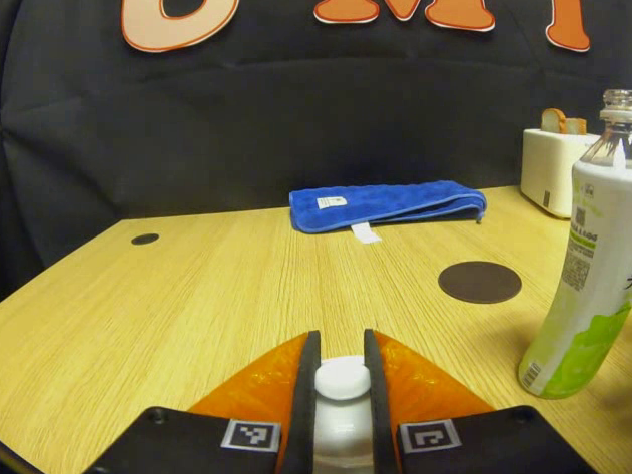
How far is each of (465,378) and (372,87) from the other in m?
0.557

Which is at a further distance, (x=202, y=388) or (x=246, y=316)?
(x=246, y=316)

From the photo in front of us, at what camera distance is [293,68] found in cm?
52.1

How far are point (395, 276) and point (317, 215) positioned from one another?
0.779ft

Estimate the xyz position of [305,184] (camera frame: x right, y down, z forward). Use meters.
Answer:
(-0.022, -0.123, 0.662)

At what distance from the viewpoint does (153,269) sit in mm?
457

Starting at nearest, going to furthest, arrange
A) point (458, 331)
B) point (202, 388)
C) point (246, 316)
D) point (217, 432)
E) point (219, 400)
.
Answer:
point (217, 432)
point (219, 400)
point (202, 388)
point (458, 331)
point (246, 316)

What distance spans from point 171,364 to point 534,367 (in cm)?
30.4

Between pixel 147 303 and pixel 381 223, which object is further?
pixel 381 223

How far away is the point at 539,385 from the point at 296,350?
0.182m

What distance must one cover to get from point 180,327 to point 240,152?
0.420 metres

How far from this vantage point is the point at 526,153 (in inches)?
21.51

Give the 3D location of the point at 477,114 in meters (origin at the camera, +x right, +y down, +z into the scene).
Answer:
(0.326, -0.275, 0.544)

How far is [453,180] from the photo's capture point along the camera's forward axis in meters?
0.637

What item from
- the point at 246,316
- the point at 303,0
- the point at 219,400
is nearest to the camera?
the point at 219,400

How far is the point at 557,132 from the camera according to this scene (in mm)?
442

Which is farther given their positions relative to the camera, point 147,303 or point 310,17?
point 310,17

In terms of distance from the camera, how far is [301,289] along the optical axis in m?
0.393

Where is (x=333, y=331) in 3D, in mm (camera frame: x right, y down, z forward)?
(16, 108, 309)

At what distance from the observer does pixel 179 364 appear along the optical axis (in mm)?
264

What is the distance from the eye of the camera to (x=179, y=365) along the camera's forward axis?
10.38 inches

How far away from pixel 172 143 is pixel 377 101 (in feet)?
1.384

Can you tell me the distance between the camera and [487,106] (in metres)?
0.532
